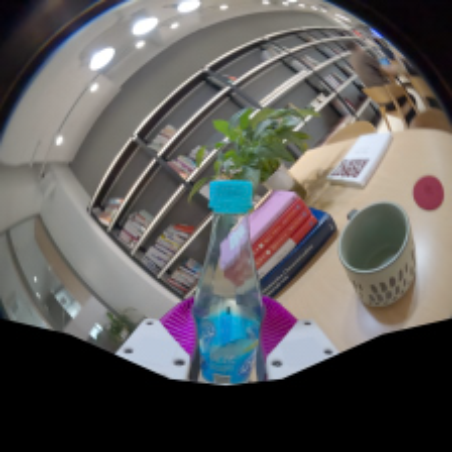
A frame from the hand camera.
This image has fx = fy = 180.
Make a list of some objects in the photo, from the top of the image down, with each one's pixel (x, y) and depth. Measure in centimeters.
- wooden chair: [358, 128]; 56.4 cm
- green potted plant: [259, 140]; 41.6 cm
- pink book: [277, 202]; 35.0 cm
- red book: [297, 208]; 30.9 cm
- red book: [301, 218]; 31.2 cm
- red book: [188, 229]; 192.4 cm
- dark blue book: [285, 271]; 31.9 cm
- green potted plant: [120, 325]; 168.6 cm

